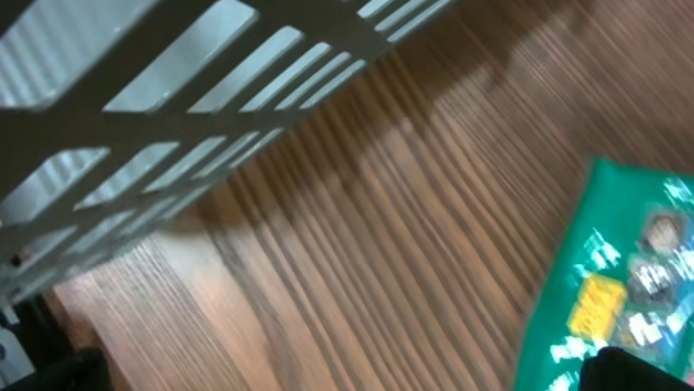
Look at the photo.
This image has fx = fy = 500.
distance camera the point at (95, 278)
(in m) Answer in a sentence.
The range from the camera to the point at (95, 278) is 0.265 metres.
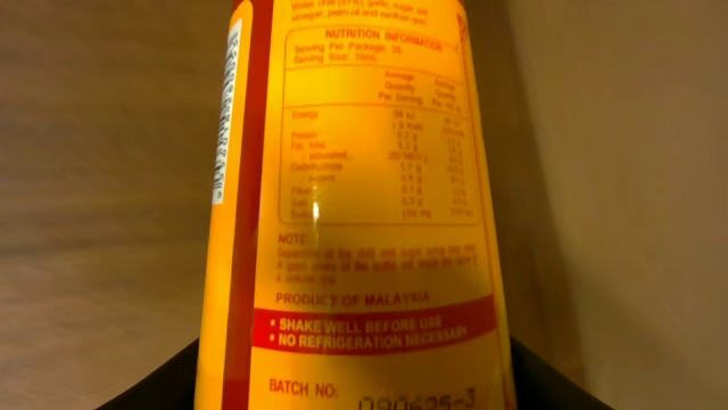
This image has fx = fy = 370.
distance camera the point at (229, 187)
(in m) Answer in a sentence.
The range from the camera to the point at (229, 187) is 0.068 metres.
